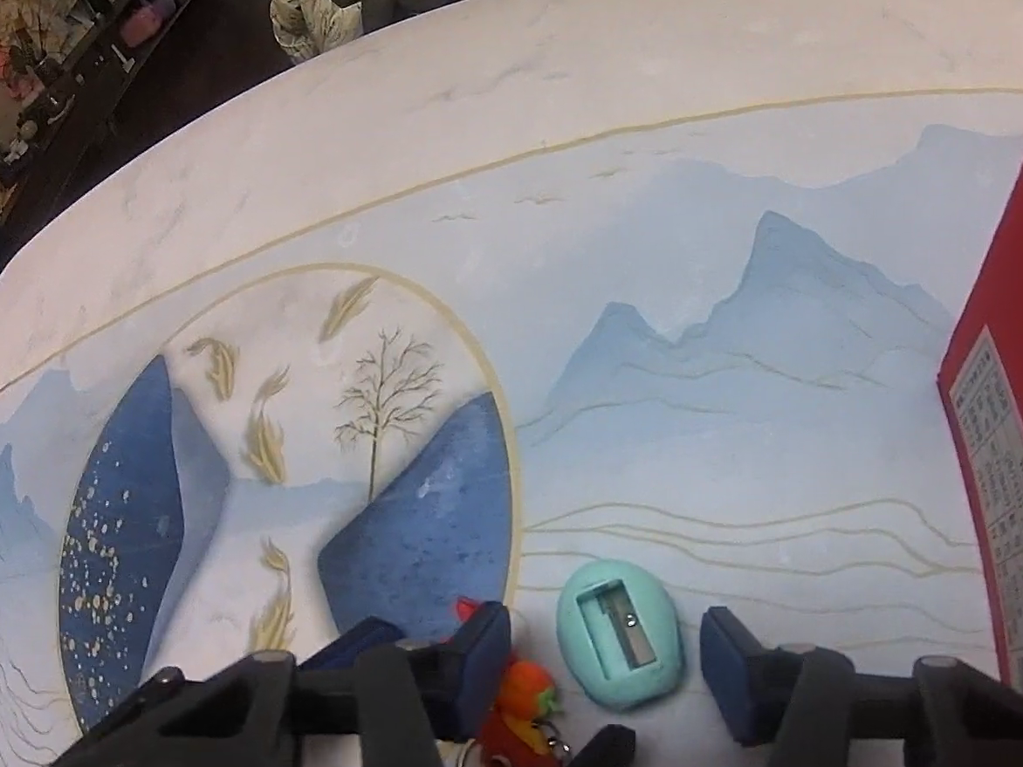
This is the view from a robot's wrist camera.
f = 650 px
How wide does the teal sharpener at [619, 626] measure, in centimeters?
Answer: 3.1cm
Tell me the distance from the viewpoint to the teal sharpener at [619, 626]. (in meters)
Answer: 0.163m
